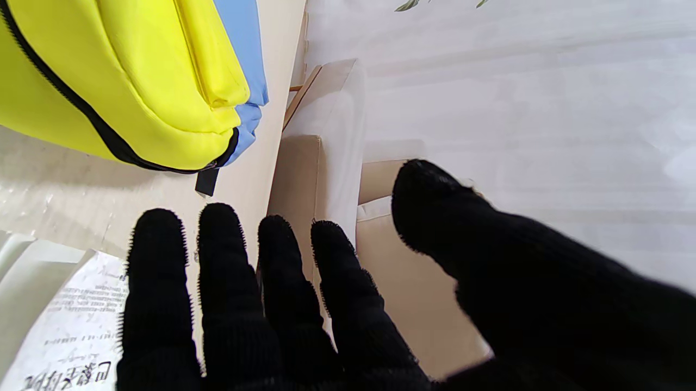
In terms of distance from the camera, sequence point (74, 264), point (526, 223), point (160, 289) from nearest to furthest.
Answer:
point (526, 223), point (160, 289), point (74, 264)

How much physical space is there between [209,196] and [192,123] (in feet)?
0.57

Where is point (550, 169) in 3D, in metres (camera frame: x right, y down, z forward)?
(0.361, -0.043, 0.497)

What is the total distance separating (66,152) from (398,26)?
2.450 ft

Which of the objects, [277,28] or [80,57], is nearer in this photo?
[80,57]

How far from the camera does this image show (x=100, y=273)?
0.22 meters

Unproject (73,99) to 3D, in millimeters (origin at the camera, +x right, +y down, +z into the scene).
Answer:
(-140, -51, 157)

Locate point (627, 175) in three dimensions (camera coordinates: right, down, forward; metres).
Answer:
(0.455, -0.030, 0.456)

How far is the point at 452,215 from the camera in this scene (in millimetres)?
73

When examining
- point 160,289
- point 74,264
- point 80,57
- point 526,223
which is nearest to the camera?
point 526,223

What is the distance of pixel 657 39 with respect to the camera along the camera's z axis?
0.53m

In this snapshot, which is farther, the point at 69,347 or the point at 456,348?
the point at 456,348

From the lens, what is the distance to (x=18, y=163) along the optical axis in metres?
0.18

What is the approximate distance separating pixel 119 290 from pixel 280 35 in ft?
1.68

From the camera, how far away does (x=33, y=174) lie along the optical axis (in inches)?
7.50

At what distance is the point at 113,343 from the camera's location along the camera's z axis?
22.3 cm

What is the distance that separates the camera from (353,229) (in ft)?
1.83

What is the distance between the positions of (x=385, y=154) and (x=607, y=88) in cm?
40.8

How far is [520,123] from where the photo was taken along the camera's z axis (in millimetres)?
545

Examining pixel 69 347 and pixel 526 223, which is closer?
pixel 526 223

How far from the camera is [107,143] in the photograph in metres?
0.19

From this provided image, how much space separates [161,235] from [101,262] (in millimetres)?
169

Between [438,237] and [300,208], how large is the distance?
0.53 meters
